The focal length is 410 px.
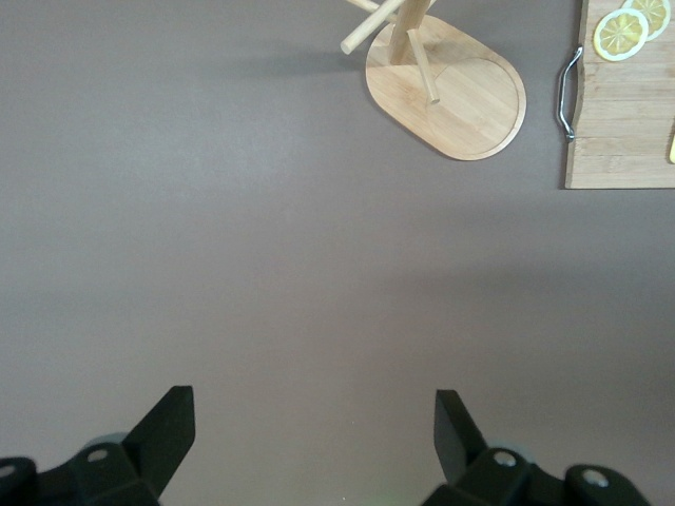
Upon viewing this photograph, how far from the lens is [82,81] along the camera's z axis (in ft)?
1.784

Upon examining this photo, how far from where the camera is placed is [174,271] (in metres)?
0.591

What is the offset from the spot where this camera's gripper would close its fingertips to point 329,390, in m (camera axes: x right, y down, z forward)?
(-0.007, 0.140, 0.456)

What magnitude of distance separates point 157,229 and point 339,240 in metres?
0.259

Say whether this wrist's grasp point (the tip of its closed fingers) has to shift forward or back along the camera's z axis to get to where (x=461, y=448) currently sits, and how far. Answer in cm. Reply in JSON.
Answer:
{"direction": "back", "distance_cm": 4.7}

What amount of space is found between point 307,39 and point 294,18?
3.0 cm

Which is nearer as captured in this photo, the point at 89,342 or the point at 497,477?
the point at 497,477

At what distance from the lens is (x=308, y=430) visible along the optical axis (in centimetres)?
63.5

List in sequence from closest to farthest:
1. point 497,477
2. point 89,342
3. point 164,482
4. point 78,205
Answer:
point 497,477 < point 164,482 < point 78,205 < point 89,342

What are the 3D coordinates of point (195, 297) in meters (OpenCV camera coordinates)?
(-0.213, 0.059, 0.598)

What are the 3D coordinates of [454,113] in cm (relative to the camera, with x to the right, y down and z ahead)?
(14.8, -18.8, 53.1)

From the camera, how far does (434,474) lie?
643 millimetres

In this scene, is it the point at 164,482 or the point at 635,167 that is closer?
the point at 164,482

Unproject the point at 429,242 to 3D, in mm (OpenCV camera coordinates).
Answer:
(124, -20, 572)

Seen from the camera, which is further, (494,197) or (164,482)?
(494,197)

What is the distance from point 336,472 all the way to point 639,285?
532mm

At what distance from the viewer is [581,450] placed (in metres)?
0.628

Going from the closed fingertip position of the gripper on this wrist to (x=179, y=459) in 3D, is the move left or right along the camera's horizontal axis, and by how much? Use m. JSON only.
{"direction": "left", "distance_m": 0.044}

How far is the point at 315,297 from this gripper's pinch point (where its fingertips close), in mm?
429

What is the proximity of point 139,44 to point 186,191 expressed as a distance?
19.7 centimetres

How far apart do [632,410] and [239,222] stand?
0.647 m

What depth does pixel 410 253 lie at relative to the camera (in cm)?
57.6

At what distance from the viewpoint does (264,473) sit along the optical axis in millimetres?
652

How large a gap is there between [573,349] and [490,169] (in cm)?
29.3

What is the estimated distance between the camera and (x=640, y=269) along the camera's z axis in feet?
1.869

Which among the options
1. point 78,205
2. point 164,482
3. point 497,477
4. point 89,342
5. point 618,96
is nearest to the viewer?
point 497,477

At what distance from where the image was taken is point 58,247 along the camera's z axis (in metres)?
0.589
